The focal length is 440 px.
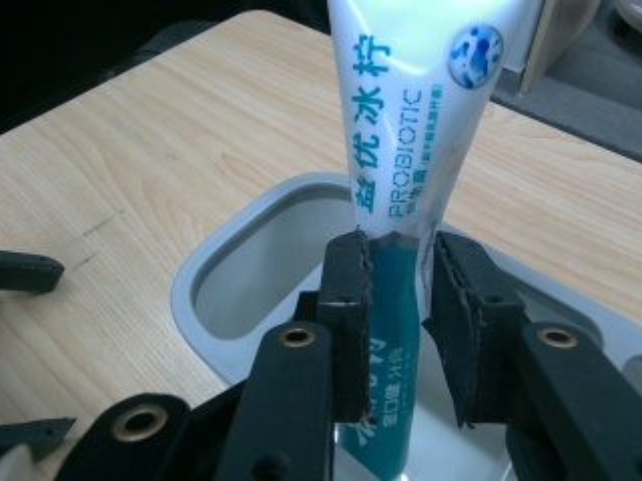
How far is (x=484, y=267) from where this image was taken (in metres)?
0.083

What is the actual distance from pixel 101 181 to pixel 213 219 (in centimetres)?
9.7

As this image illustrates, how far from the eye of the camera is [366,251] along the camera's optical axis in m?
0.093

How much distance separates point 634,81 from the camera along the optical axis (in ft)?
4.243

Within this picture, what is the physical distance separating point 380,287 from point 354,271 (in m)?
0.012

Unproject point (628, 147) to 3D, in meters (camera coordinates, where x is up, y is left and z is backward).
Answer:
(0.258, -0.851, -1.124)

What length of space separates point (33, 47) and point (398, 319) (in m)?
1.445

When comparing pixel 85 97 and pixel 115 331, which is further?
pixel 85 97

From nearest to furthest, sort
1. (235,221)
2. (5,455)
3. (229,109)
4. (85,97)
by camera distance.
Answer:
1. (235,221)
2. (5,455)
3. (229,109)
4. (85,97)

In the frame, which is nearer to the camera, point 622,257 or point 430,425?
point 430,425

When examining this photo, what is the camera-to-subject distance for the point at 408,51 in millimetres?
70

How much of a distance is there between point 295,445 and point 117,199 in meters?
0.306

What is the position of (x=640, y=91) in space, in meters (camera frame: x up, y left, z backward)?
(0.466, -0.995, -1.260)

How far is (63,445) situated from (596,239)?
317mm

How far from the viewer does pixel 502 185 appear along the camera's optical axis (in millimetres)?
295

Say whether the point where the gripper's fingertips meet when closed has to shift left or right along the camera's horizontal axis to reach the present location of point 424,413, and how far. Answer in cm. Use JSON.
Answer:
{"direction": "right", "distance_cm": 3.1}

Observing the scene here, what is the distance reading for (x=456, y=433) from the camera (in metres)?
0.200

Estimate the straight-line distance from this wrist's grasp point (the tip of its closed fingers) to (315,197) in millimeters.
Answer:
57

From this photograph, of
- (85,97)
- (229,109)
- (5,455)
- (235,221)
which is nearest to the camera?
(235,221)

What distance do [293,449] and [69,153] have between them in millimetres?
369

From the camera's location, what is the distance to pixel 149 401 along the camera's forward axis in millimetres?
63

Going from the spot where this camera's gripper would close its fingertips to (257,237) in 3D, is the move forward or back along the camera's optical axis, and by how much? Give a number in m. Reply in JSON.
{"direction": "forward", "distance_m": 0.043}

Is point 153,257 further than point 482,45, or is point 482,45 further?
point 153,257

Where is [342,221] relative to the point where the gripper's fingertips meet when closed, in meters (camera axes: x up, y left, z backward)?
(0.014, 0.011, -0.054)

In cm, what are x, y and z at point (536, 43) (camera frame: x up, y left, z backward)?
(56.4, -61.4, -118.3)

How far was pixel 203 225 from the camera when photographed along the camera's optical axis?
0.974 feet

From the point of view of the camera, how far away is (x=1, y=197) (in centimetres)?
32.9
